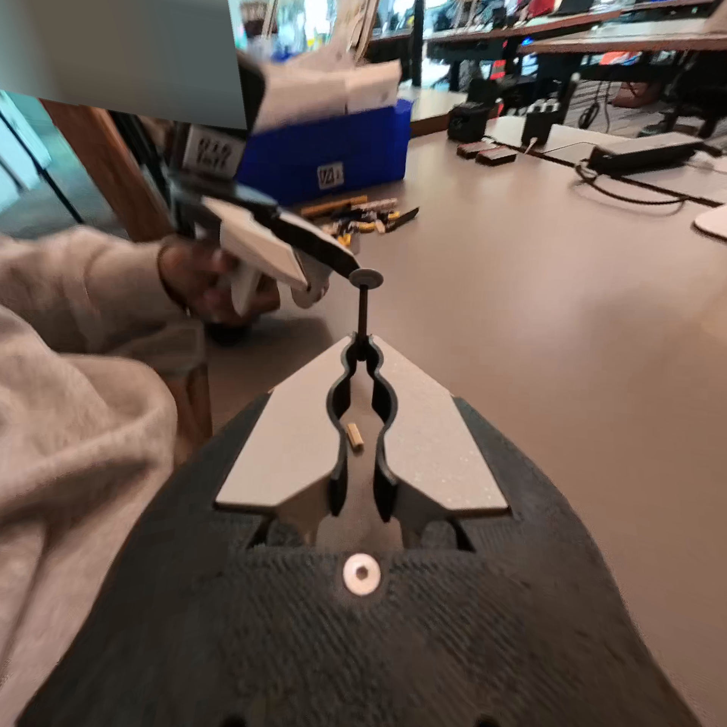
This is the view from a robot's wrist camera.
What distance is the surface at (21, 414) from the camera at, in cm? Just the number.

17.2

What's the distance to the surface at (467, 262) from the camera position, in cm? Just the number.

33.4

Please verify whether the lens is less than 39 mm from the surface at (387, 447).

No

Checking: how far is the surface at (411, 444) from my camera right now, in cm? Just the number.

7.8

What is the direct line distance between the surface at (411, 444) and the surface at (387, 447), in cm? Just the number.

0.6

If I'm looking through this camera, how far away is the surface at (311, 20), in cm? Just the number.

417.8

